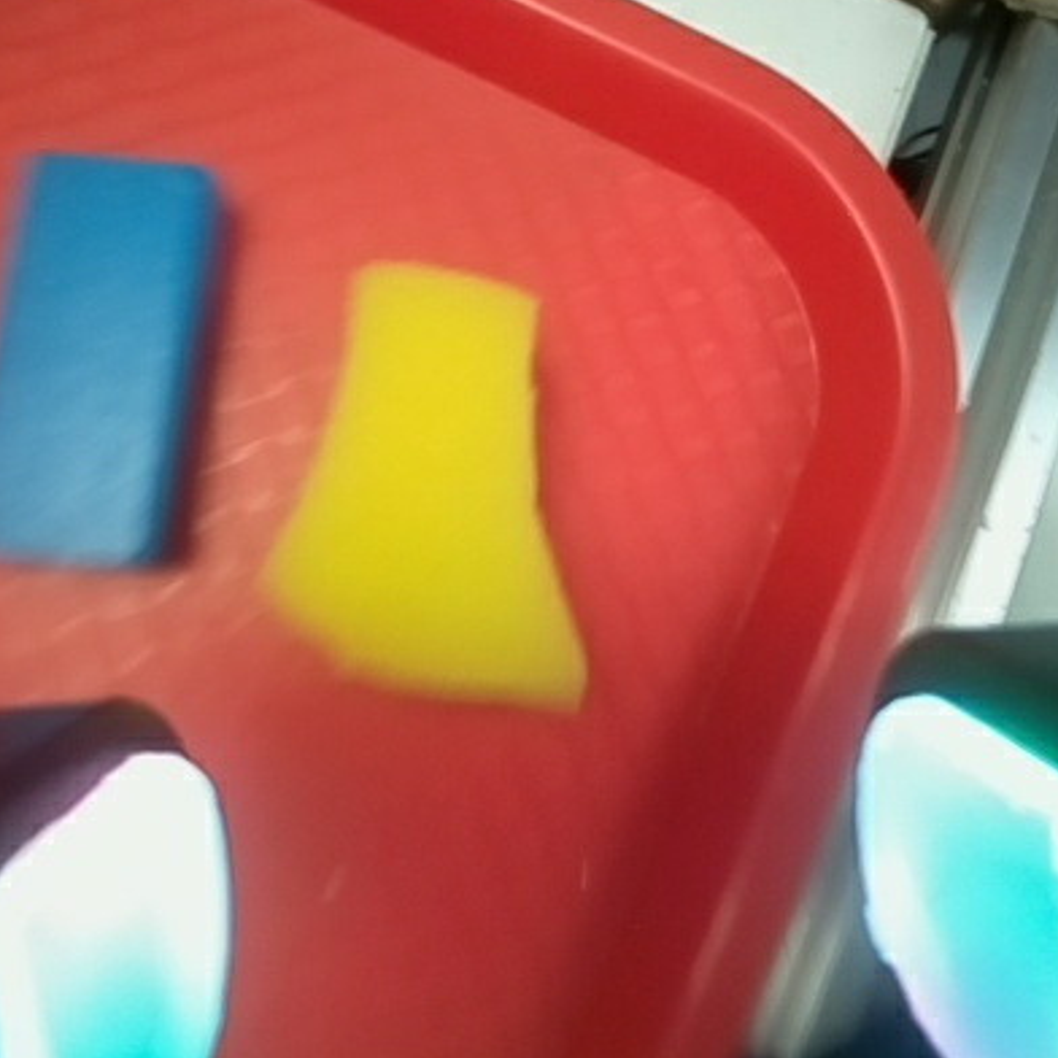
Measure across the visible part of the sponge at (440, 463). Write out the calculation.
Physical size ~ 5.8 cm
Opposite edges: (419, 693), (458, 271)
Size in pixels = sqrt((458 - 419)**2 + (693 - 271)**2) = 424 px
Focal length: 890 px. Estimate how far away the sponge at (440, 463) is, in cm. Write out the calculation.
Depth = focal length * physical size / size in pixels = 890 * 5.8 / 424 = 12.2 cm
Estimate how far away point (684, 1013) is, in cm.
12.0
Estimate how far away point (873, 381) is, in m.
0.145
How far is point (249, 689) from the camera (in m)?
0.136
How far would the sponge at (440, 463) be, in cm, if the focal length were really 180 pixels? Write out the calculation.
Depth = focal length * physical size / size in pixels = 180 * 5.8 / 424 = 2.5 cm
